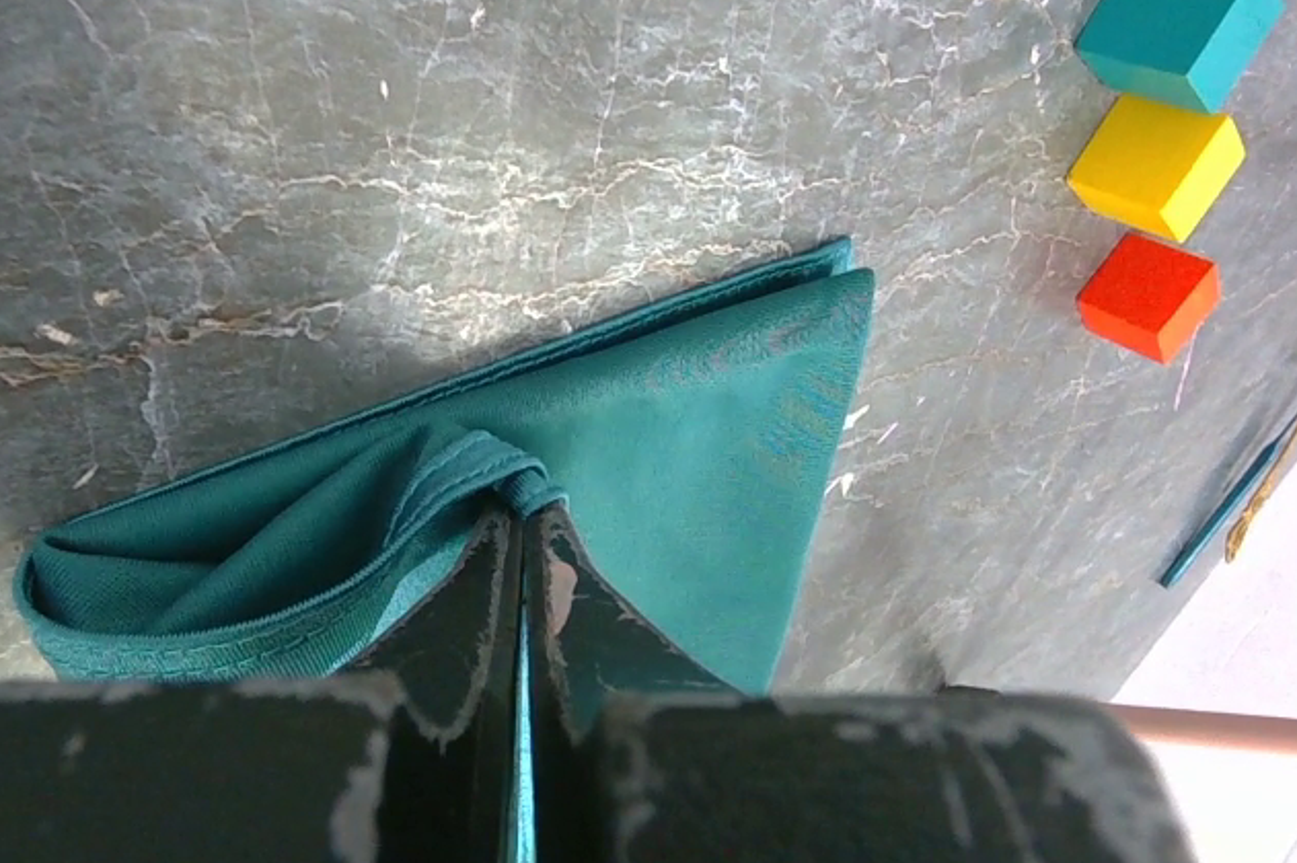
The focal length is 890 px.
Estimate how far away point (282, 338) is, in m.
0.125
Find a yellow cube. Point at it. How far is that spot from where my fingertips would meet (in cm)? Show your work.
Where the fingertips would meet: pixel (524, 519), depth: about 14.9 cm
Yellow cube: pixel (1160, 159), depth: about 21.1 cm
Forward = object depth - fingertip depth = 21.1 - 14.9 = 6.2 cm
Right of the fingertips: about 15.2 cm
Down from the fingertips: about -7.8 cm
Distance = sqrt(forward^2 + right^2 + down^2) = sqrt(6.2^2 + 15.2^2 + (-7.8)^2) = 18.2 cm
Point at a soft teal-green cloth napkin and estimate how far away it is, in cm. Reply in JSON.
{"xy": [241, 574], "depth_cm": 12.9}
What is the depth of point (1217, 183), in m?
0.218
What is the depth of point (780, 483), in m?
0.201
